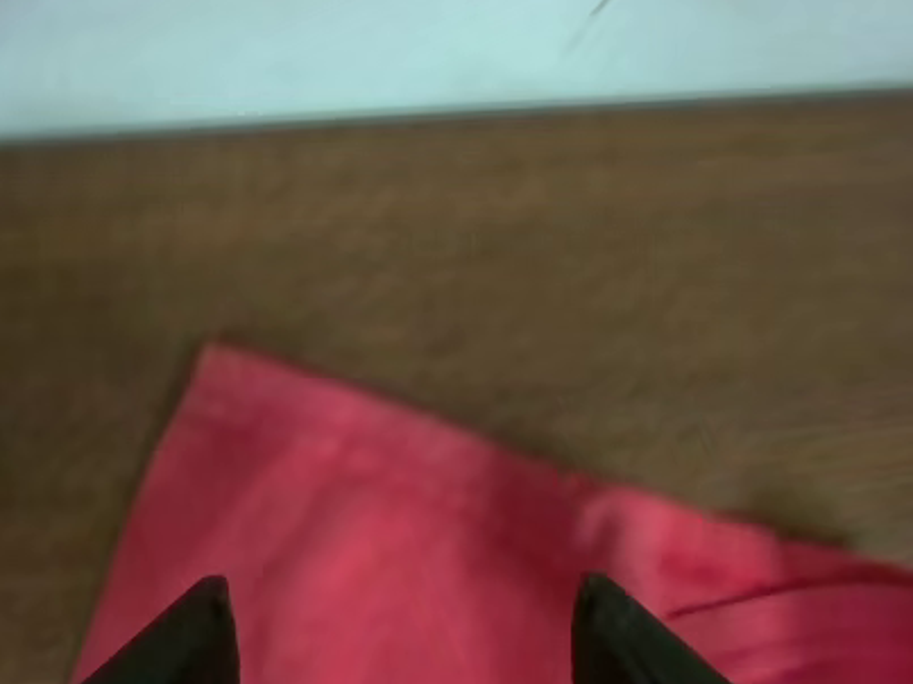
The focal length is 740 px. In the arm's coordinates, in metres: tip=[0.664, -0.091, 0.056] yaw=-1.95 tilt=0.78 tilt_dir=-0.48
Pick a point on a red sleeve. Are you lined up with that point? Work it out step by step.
Red sleeve: pixel (431, 556)
Where the gripper would land, going straight down: (379, 607)
Error right in the image ≈ 0.011 m
Error up in the image ≈ 0.010 m
Image right, in the arm's axes = (cos(yaw), sin(yaw)) = (cos(-1.95), sin(-1.95)) = (-0.370, -0.929)
Image up, in the arm's axes = (-sin(yaw), cos(yaw)) = (0.929, -0.370)
Move = error right · image right + error up · image up = 0.011 · (-0.370, -0.929) + 0.010 · (0.929, -0.370) = (0.005, -0.014) m
Target = tip + move = (0.664, -0.091) + (0.005, -0.014) = (0.669, -0.105) m
Distance to move = √(0.005² + (-0.014)²) = 0.015 m
Lined up (within 0.02 m)? 0.015 < 0.02, so yes
